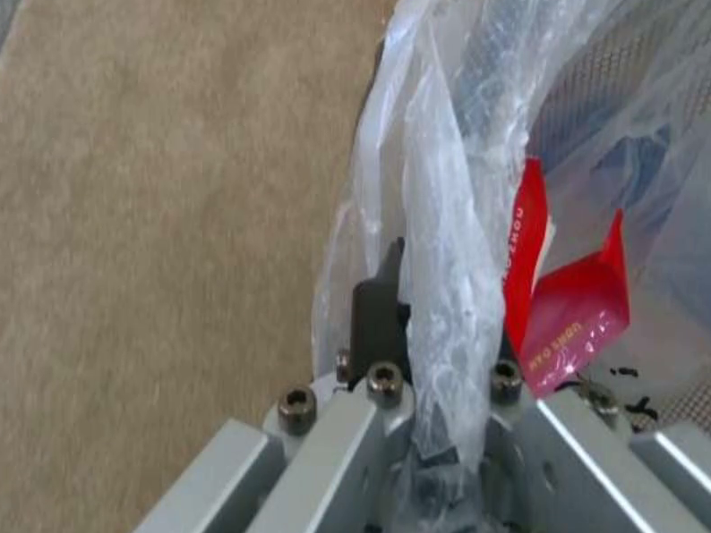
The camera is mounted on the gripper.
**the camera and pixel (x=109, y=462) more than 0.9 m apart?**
No.

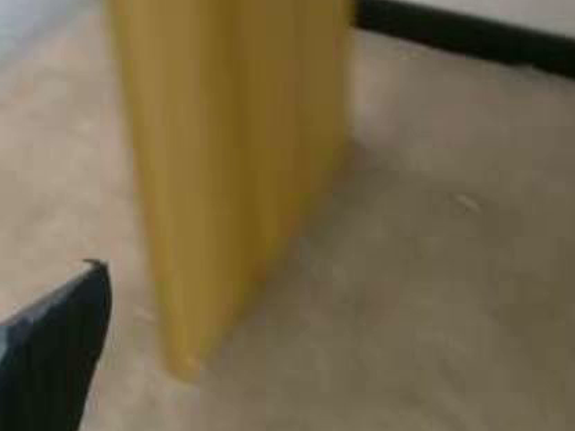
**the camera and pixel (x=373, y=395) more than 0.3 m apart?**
Yes.

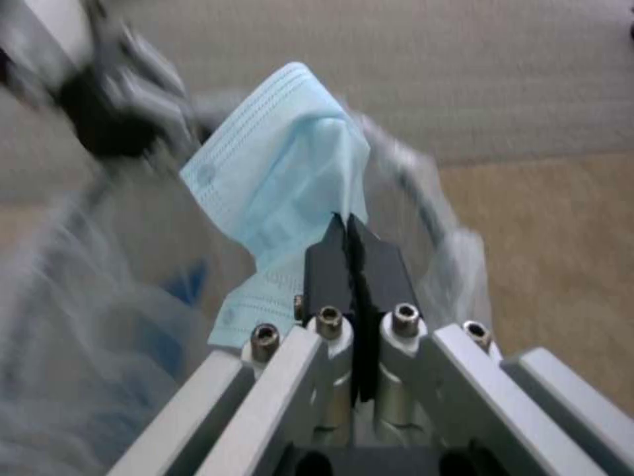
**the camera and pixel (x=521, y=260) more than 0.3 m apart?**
Yes.

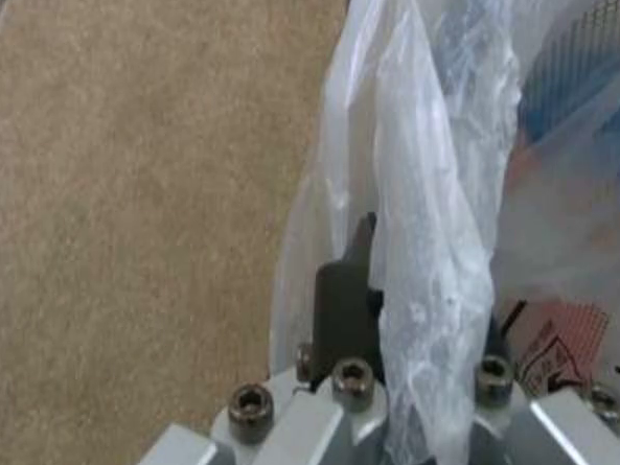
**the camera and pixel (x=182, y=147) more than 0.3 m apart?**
Yes.

